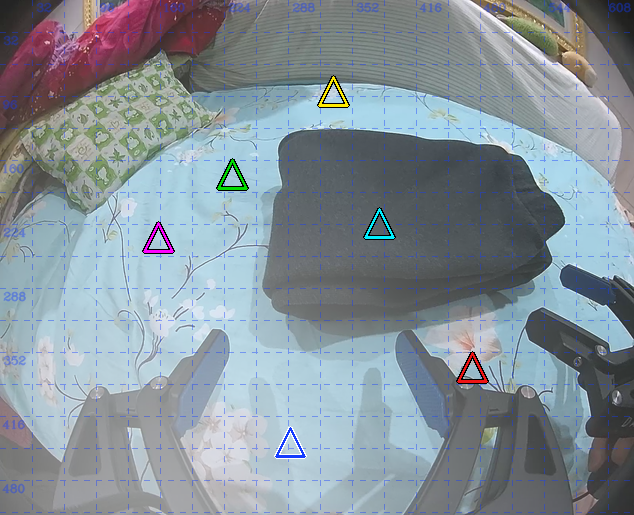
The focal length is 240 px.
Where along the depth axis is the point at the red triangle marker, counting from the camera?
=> 13.3cm
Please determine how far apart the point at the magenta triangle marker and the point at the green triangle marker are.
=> 12.3cm
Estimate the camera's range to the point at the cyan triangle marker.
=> 13.9cm
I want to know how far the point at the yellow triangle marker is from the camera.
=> 42.7cm
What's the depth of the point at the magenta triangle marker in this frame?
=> 21.1cm
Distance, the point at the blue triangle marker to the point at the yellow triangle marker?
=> 57.2cm
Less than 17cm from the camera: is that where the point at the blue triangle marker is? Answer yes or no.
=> yes
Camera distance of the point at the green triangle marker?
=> 28.0cm
